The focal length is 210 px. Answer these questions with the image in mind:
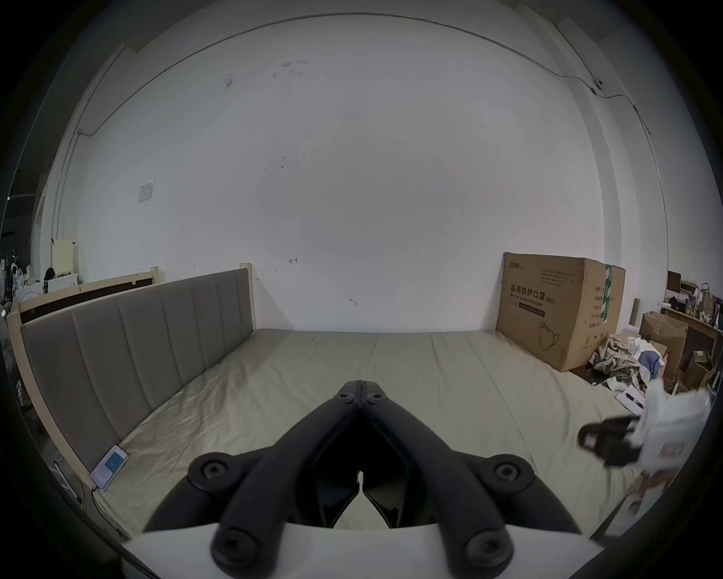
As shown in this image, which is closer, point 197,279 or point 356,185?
point 197,279

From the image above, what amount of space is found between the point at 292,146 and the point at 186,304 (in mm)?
1003

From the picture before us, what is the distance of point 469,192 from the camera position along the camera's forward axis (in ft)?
3.513

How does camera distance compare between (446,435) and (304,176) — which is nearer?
(446,435)

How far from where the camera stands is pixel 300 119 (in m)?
0.979

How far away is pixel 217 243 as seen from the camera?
109.5cm

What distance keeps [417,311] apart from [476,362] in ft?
1.536

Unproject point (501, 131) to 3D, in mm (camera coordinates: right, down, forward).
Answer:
(952, -1082, 982)

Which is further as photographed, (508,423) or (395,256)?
(395,256)

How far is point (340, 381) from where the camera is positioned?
2.263 ft

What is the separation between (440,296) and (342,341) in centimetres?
60.4

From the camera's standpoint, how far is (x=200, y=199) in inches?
41.07

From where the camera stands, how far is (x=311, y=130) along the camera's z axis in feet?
3.269

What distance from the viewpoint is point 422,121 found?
0.992 m

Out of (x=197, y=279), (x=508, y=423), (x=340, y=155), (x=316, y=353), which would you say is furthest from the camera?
(x=340, y=155)

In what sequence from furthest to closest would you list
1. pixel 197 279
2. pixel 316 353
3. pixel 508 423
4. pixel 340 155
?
pixel 340 155 > pixel 316 353 > pixel 197 279 > pixel 508 423

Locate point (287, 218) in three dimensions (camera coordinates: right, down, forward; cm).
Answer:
(-40.7, -39.2, 108.8)

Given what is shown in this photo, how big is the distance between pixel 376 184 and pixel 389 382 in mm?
968

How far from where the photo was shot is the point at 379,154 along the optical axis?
40.67 inches

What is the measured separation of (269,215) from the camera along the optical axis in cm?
108.2

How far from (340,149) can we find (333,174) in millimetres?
164

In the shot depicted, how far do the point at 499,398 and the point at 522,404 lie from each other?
3.28 inches

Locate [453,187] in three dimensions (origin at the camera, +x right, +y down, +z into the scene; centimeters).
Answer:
(52.4, -58.8, 106.8)
